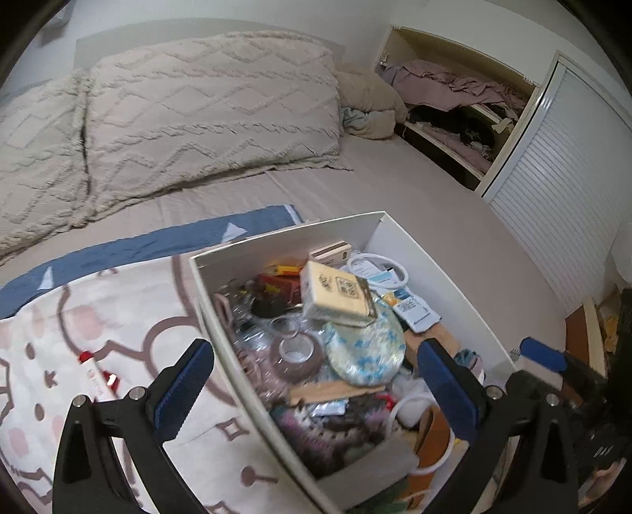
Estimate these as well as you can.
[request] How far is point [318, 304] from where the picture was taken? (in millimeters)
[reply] Approximately 207 mm.
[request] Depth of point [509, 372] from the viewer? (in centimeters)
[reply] Approximately 21.3 cm.
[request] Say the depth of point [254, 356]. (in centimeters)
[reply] Approximately 19.7 cm.
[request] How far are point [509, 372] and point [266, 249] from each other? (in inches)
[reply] Approximately 13.2 in.
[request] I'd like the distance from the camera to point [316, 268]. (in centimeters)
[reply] Approximately 23.3 cm.
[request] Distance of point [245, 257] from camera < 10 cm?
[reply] No.
